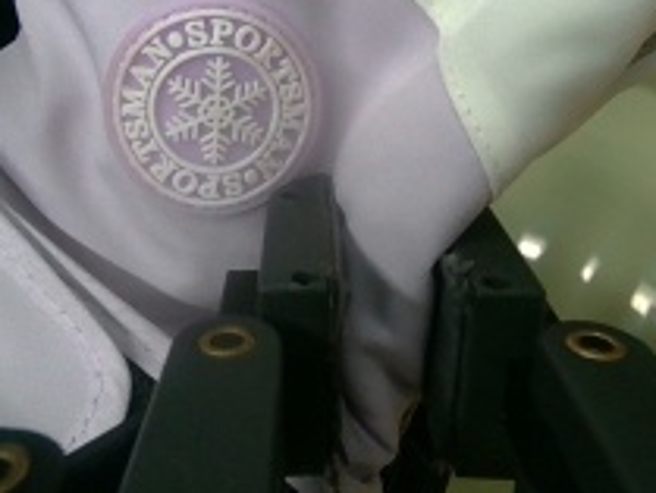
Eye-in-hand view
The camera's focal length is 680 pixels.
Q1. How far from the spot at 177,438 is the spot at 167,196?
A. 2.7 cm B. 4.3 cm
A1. B

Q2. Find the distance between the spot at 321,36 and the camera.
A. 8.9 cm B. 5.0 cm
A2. A

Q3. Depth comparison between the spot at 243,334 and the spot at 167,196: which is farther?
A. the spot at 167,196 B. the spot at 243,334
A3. A

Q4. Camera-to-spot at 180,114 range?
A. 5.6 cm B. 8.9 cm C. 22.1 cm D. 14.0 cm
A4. B

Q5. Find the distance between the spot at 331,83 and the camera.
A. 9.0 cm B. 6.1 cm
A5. A

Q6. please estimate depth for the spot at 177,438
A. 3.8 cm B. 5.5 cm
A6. B

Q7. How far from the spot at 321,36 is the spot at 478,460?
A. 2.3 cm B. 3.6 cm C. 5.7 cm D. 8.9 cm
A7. C

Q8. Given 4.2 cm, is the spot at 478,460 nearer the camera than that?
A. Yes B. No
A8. B

